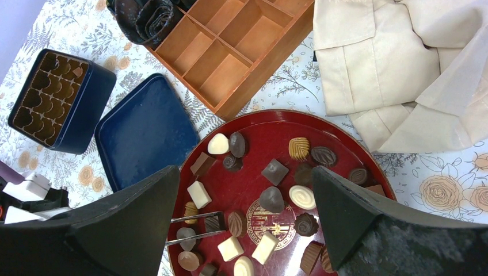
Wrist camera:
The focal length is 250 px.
Best lateral move for the gripper to clear the round red plate located at (259, 132): left.
In the image, the wooden box located at (230, 52) is, relative to the flat blue lid, on the right.
The flat blue lid is placed, relative to the cream cloth located at (392, 69), to the left in this shot.
Carrying the cream cloth located at (392, 69) to the blue tin located at (86, 109) means a horizontal move to the left in the frame.
